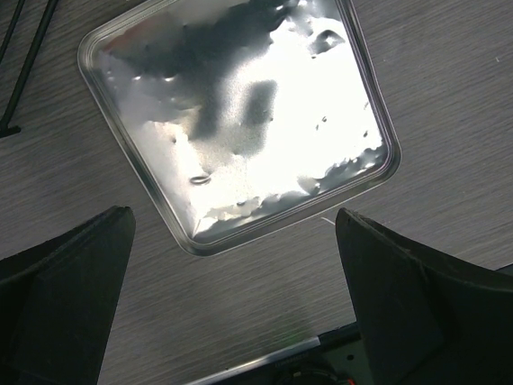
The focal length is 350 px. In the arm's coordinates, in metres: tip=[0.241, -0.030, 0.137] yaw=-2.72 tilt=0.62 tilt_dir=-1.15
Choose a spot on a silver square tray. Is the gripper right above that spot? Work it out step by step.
Silver square tray: pixel (234, 85)
Where the gripper would land: (235, 153)
Offset right in the image ≈ 0.000 m
Offset up in the image ≈ 0.051 m
Image right, in the arm's axes = (cos(yaw), sin(yaw)) = (cos(-2.72), sin(-2.72)) = (-0.912, -0.409)
Image up, in the arm's axes = (-sin(yaw), cos(yaw)) = (0.409, -0.912)
Move = offset right × image right + offset up × image up = 0.000 × (-0.912, -0.409) + 0.051 × (0.409, -0.912) = (0.021, -0.047) m
New position = tip + move = (0.241, -0.030) + (0.021, -0.047) = (0.262, -0.077) m
Length of the move = √(0.021² + (-0.047)²) = 0.051 m
Lined up (within 0.02 m)? 0.051 ≥ 0.02, so no
